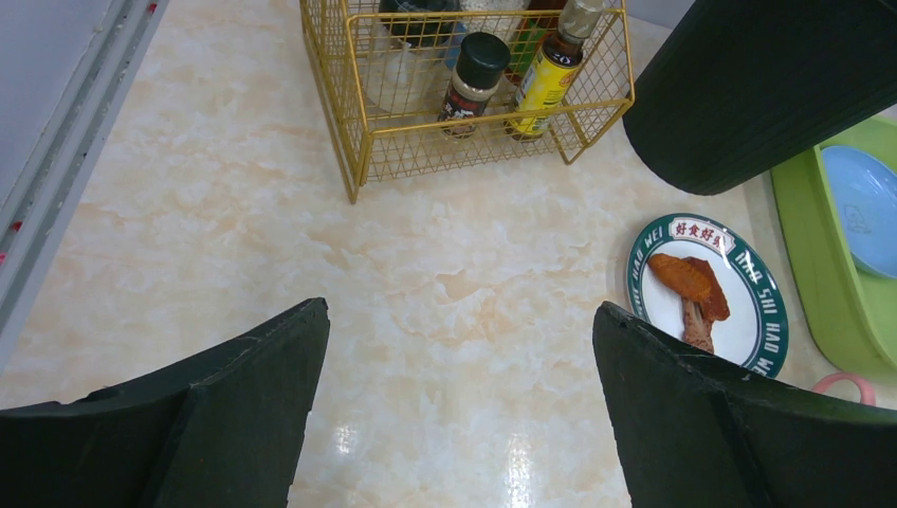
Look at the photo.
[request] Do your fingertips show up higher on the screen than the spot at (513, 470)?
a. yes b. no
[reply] a.
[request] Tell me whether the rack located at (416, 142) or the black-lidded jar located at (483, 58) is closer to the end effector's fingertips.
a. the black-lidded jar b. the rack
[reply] a.
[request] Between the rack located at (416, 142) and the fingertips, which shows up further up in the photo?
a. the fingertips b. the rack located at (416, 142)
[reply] b.
